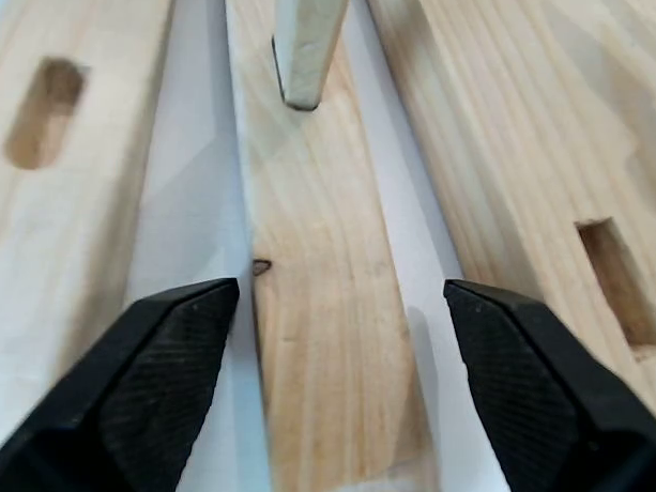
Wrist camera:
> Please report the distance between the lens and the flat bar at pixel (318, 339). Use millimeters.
84 mm.
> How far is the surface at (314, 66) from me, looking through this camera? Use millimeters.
89 mm.
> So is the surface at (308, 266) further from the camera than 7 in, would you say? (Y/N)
N.
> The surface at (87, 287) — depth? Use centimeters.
8.4 cm.
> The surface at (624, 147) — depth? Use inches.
4.7 in.
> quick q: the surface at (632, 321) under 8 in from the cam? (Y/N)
Y.
